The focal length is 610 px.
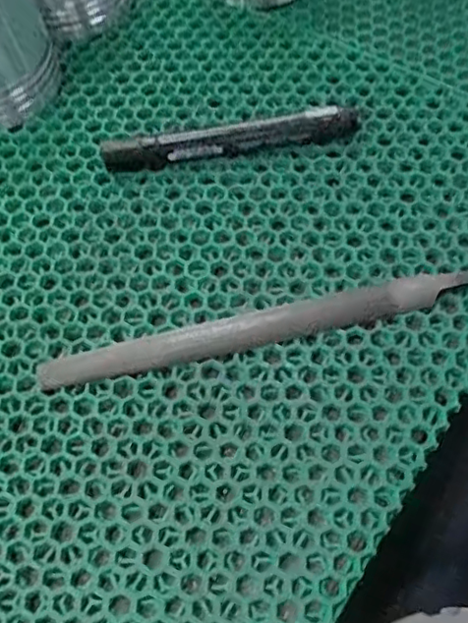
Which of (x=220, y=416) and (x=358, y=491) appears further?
(x=220, y=416)

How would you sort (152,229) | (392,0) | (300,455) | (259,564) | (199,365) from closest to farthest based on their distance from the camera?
(259,564) → (300,455) → (199,365) → (152,229) → (392,0)

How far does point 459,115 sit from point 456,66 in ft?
0.154

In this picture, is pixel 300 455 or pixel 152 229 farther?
pixel 152 229

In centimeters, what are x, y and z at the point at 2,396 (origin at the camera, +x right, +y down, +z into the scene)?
(-11.2, 4.6, 31.4)

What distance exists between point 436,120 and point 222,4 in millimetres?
169

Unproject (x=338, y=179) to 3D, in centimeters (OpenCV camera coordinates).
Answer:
(6.1, -6.9, 36.6)

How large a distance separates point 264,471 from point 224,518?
1.13 inches

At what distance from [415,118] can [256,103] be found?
0.096 m

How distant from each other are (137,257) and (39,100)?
0.464 ft

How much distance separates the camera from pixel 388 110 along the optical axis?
392 millimetres

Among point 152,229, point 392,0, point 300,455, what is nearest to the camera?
point 300,455

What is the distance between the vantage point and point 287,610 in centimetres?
23.8

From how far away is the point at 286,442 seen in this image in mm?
282

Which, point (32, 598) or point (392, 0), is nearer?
point (32, 598)

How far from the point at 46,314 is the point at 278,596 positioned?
189mm

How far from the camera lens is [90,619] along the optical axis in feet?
0.815

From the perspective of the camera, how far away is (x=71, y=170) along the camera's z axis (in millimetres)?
394

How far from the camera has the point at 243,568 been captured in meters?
0.252

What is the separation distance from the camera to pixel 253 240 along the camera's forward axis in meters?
0.350

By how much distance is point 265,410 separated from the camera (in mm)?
293

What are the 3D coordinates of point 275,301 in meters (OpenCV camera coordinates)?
(0.023, -0.001, 0.329)

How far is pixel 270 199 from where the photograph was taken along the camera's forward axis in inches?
14.37
